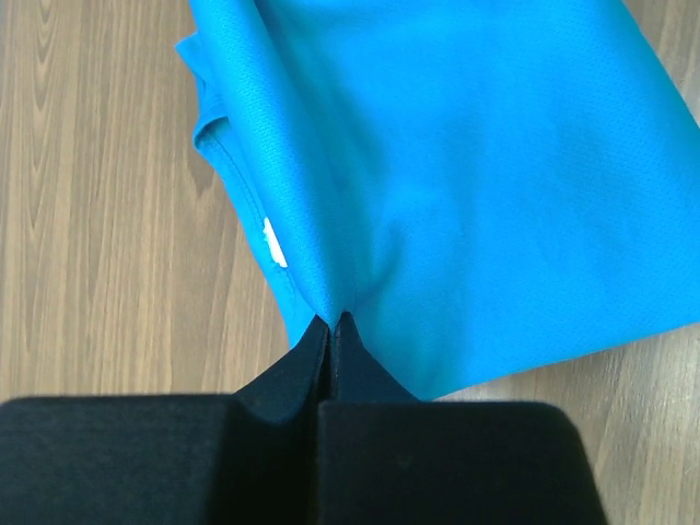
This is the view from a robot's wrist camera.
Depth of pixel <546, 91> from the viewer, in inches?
6in.
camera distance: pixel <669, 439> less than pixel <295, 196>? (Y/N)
N.
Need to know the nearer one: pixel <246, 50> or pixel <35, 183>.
Pixel <246, 50>.
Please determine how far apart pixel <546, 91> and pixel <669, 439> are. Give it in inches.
6in.
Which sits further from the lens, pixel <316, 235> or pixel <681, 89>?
Pixel <681, 89>.
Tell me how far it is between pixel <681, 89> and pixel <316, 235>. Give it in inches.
6in.
